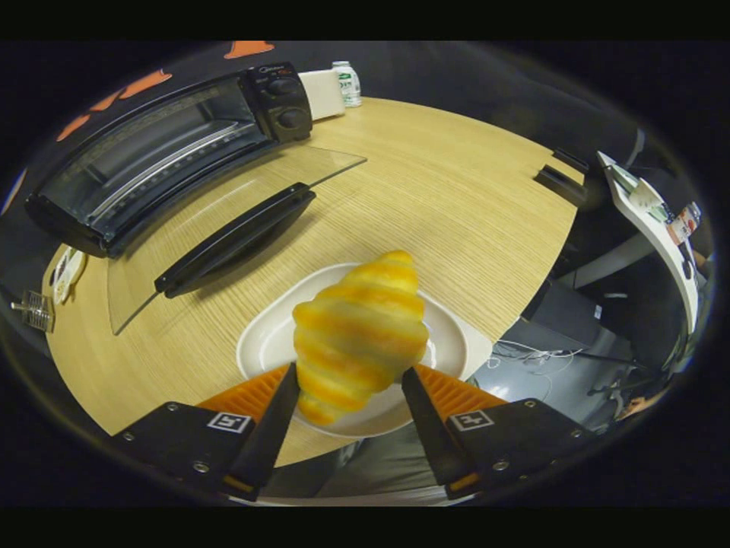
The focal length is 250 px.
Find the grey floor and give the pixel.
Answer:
(543, 365)

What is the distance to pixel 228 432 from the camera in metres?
0.06

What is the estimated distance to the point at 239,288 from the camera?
0.21 metres

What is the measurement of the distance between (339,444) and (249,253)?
192mm

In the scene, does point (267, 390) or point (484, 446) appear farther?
point (267, 390)

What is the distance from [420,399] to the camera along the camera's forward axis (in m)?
0.10

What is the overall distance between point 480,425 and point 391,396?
0.320ft

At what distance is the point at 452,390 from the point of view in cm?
10.2

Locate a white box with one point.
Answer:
(322,93)

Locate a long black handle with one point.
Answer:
(235, 237)

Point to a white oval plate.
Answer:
(452, 346)

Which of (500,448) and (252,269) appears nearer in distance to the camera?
(500,448)

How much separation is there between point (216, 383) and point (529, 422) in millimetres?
219

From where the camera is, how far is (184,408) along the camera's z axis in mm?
66

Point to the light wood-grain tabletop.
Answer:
[452, 198]

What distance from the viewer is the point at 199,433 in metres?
0.05

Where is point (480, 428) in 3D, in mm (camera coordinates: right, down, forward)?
(42, 61, 64)

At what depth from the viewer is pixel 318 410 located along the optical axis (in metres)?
0.12

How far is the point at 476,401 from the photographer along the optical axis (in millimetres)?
90

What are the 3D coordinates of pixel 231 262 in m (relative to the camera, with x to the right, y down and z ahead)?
(-0.112, -0.013, 0.189)

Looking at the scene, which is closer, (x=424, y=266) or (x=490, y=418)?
(x=490, y=418)
